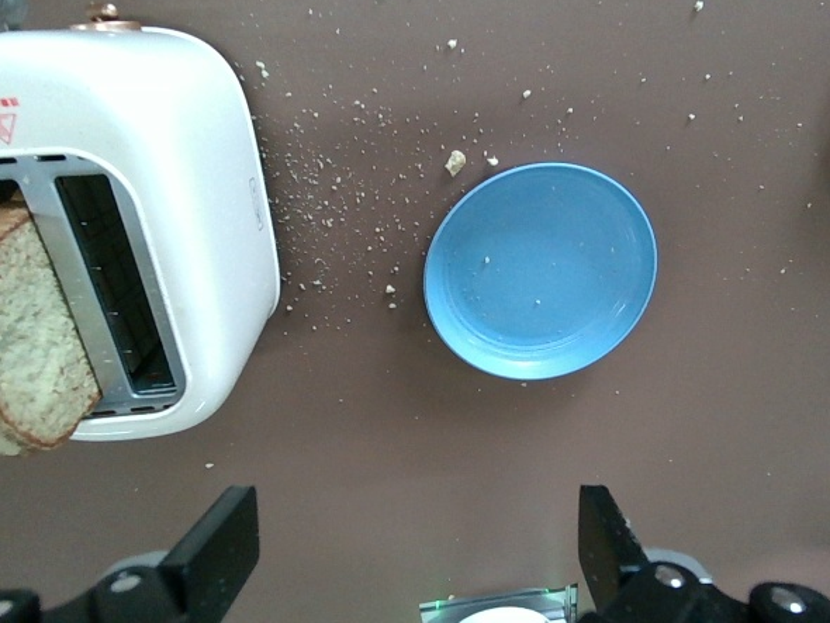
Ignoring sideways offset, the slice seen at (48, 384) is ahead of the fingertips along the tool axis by 0.104 meters.
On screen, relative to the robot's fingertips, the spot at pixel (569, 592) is lower.
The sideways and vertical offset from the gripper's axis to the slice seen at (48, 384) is 0.192 meters to the left and 0.007 meters up.
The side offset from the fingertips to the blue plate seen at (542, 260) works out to 0.085 meters to the right.
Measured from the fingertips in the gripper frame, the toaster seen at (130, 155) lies 0.142 meters to the left, 0.118 meters up and 0.099 meters forward.
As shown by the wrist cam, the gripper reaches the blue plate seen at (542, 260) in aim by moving up.
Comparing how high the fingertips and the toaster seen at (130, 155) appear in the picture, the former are lower.
